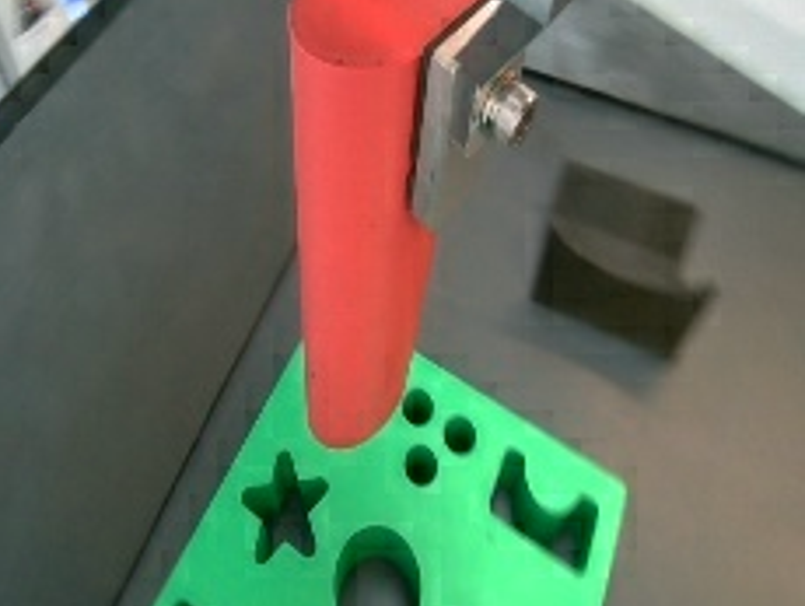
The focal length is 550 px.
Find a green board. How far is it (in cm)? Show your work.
Position in the image: (498, 541)
Edges: (204, 520), (621, 520)
Apparent size = 621 − 204 = 417 px
Actual size ≈ 26.3 cm
Depth = focal length × actual size ÷ apparent size = 550 × 26.3 ÷ 417 = 34.7 cm
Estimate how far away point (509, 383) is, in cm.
44.3
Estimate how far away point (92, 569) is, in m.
0.366
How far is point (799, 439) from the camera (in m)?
0.409
